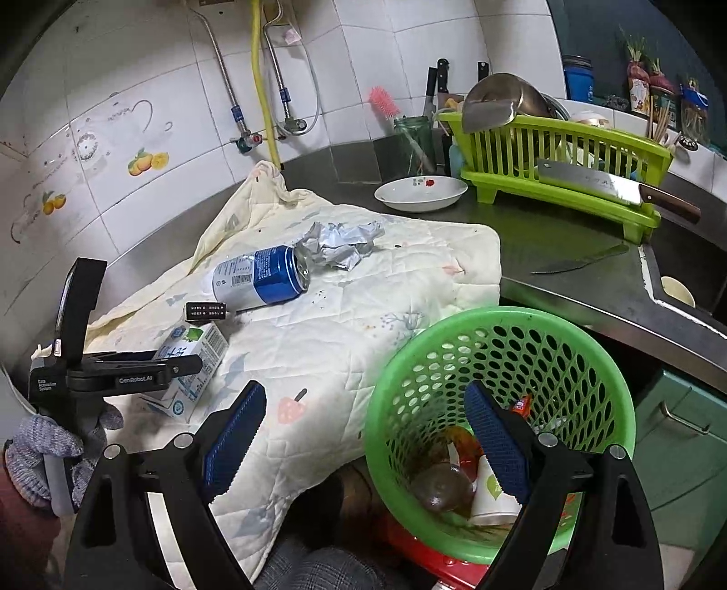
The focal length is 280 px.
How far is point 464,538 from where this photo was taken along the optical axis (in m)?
0.148

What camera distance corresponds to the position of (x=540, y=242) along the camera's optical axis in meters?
0.341

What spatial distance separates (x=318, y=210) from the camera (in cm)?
57.9

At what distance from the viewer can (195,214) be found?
1.721ft

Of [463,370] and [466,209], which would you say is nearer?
[463,370]

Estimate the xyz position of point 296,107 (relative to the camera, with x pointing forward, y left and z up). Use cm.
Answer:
(59.7, 17.9, 54.3)

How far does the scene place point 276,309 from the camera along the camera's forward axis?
32.8 cm

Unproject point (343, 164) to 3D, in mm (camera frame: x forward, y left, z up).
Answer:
(729, 53, 418)

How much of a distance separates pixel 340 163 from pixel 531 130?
1.819 feet

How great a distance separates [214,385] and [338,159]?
70.6cm

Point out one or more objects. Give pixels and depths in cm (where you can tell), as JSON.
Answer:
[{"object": "cleaver", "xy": [604, 186]}, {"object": "knife", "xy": [581, 263], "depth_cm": 28.7}, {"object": "green basket", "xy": [500, 327], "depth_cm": 31.4}, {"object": "white plate", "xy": [420, 193], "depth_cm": 54.9}, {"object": "green dish rack", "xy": [545, 190], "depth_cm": 35.5}, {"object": "sink", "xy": [681, 282]}]

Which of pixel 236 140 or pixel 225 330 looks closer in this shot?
pixel 225 330

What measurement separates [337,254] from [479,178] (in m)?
0.309

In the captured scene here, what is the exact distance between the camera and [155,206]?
0.462 m

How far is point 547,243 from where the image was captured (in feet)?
1.102

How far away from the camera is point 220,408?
0.226 meters

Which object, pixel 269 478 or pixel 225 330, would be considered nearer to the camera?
pixel 269 478

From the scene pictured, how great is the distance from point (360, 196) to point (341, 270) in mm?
346
